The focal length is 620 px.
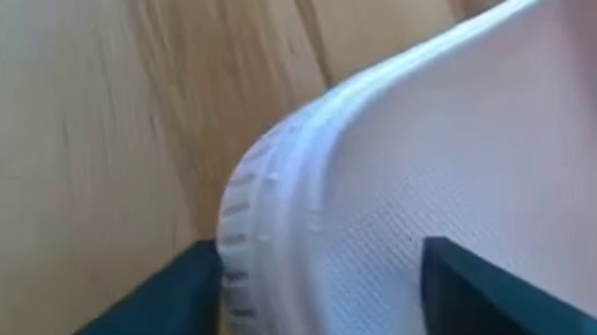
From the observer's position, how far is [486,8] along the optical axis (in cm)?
18.6

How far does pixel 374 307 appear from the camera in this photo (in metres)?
0.12

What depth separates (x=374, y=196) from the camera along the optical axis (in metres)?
0.13

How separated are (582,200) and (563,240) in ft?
0.04

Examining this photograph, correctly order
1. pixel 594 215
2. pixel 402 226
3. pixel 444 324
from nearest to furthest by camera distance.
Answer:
pixel 444 324 < pixel 402 226 < pixel 594 215

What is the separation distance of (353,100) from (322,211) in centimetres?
2.6

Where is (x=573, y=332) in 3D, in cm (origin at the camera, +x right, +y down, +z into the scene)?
(3.1, 1.9, 7.2)

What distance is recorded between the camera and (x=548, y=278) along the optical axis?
155 millimetres

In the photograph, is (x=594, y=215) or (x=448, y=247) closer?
(x=448, y=247)

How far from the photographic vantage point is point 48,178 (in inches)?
5.27

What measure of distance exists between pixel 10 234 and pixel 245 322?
57 mm

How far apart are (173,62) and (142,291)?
0.265 feet

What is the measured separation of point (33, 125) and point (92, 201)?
22mm

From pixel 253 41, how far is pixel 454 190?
62 millimetres

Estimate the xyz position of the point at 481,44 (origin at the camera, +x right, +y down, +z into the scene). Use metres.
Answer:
(0.045, -0.030, 0.154)

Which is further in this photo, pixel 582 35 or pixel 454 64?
pixel 582 35

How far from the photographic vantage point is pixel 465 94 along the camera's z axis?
5.88 inches

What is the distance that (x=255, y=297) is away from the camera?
105 mm

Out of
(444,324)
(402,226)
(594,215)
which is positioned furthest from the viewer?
(594,215)

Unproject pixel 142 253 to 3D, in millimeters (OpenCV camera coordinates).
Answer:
(-35, 19, 137)

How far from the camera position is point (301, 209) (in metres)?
0.11

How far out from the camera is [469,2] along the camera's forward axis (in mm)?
185

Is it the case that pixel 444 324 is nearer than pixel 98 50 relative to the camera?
Yes
